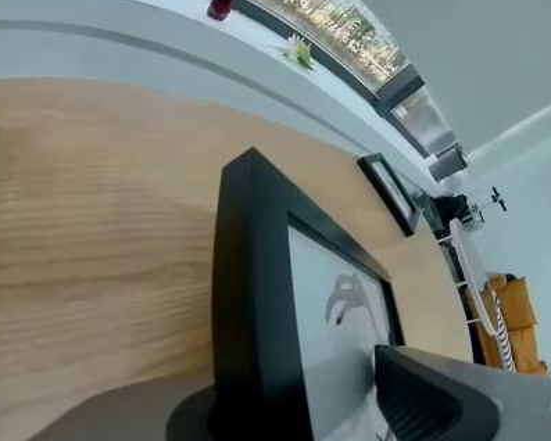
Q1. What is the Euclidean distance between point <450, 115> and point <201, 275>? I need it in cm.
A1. 142.2 centimeters

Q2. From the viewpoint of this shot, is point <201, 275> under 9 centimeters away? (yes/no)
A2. No

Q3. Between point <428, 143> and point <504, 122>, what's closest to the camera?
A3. Point <504, 122>

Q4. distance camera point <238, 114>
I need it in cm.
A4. 21.1 centimeters

